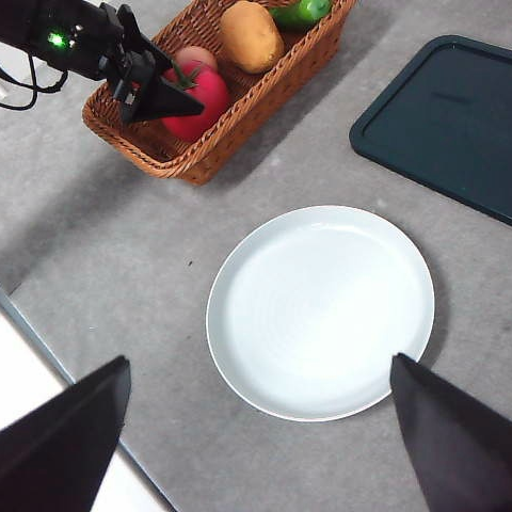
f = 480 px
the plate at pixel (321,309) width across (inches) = 7.2
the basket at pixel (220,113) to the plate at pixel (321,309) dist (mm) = 231
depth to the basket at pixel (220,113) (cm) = 49.1
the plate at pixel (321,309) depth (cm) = 39.5
